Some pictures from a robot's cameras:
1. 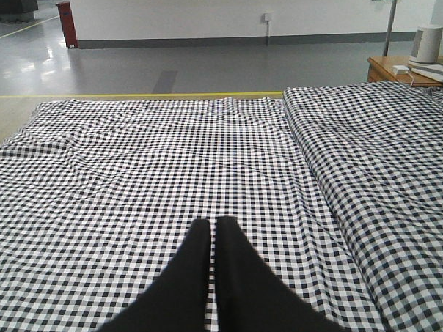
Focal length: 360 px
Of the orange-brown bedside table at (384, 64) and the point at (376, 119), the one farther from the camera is the orange-brown bedside table at (384, 64).
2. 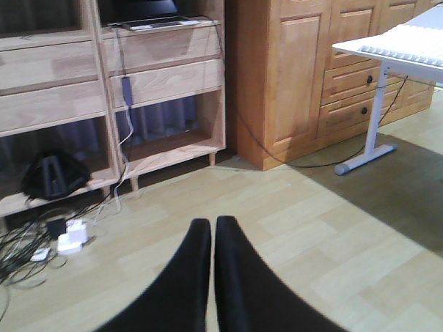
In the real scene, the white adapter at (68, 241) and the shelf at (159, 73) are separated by 0.81 m, point to point.
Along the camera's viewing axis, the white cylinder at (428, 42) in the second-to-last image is 1.72 m out.
